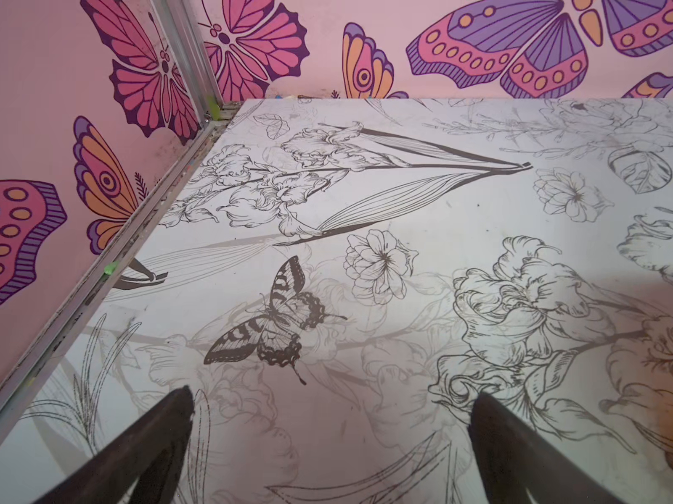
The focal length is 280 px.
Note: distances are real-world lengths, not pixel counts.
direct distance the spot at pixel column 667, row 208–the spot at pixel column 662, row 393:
15.4 centimeters
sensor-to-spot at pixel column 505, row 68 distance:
34.5 centimeters
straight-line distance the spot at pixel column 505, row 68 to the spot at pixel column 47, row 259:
52.4 centimeters
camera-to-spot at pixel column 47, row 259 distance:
25.2 centimeters
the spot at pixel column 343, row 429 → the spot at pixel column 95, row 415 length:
14.4 centimeters
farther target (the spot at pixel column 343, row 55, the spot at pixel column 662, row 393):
the spot at pixel column 343, row 55
